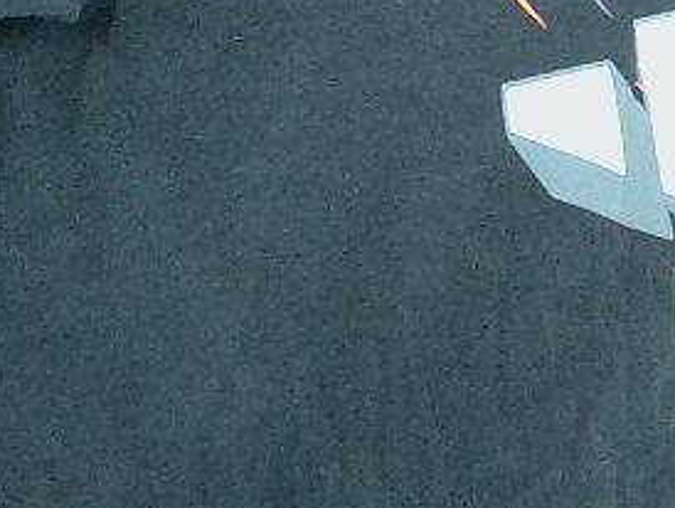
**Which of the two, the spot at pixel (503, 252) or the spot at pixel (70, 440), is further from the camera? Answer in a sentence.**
Of the spot at pixel (503, 252) and the spot at pixel (70, 440), the camera is farther from the spot at pixel (503, 252).

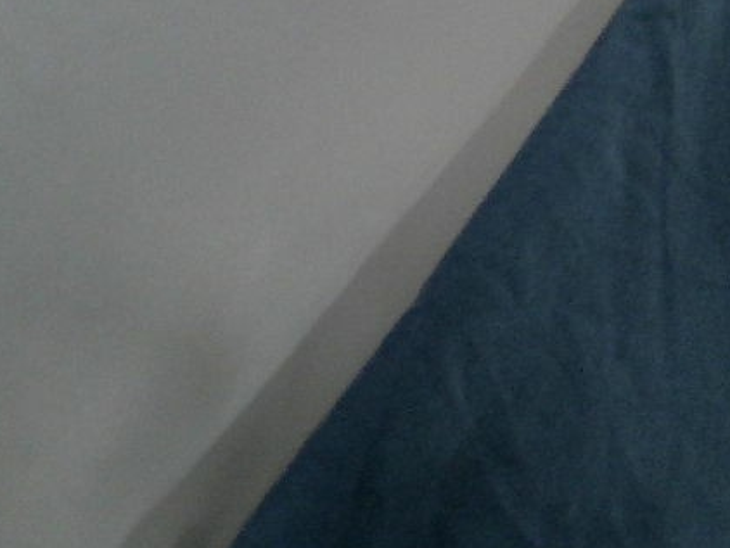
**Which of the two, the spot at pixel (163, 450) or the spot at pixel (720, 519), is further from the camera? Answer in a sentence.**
Of the spot at pixel (163, 450) and the spot at pixel (720, 519), the camera is farther from the spot at pixel (720, 519).

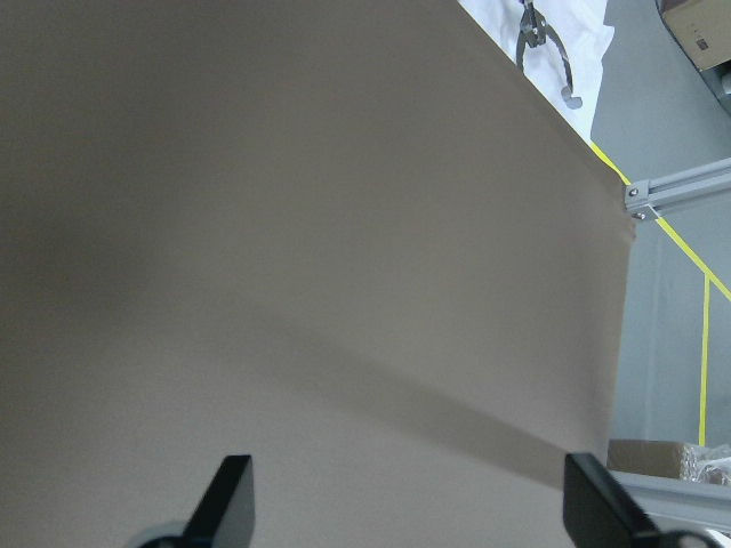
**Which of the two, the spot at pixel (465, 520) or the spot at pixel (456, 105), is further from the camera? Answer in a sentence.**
Of the spot at pixel (465, 520) and the spot at pixel (456, 105), the camera is farther from the spot at pixel (456, 105).

